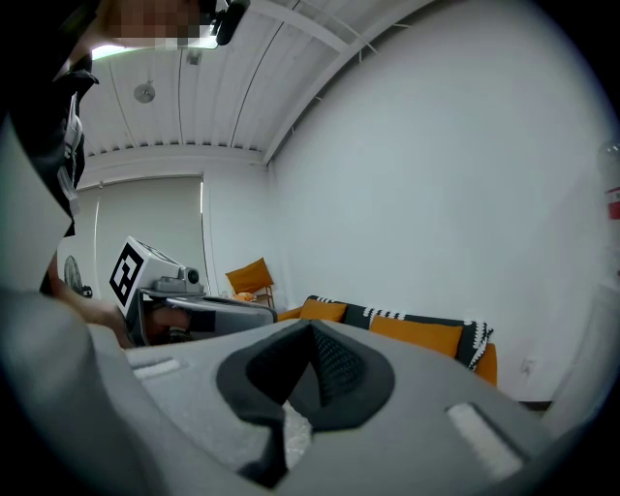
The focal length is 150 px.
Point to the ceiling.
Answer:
[193, 98]

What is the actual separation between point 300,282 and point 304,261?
0.267m

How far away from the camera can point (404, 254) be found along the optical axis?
74.5cm

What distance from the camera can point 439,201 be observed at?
570 mm

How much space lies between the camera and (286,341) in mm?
82

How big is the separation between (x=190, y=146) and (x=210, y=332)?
8.546 feet

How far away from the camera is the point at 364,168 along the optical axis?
2.886ft

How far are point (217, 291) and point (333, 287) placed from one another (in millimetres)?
1365

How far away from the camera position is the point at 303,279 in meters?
1.541

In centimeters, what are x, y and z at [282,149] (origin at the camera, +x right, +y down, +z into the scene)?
(-37.2, -131.5, 174.5)

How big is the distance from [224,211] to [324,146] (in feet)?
4.648

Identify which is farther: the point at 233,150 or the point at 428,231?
the point at 233,150

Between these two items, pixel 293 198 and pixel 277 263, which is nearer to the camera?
pixel 293 198

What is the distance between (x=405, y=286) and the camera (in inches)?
29.44

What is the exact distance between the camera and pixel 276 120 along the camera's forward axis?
158.0 cm

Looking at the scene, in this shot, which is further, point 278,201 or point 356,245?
point 278,201

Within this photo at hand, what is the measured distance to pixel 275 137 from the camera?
5.202ft

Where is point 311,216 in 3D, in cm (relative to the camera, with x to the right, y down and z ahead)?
(1.4, -28.8, 136.6)
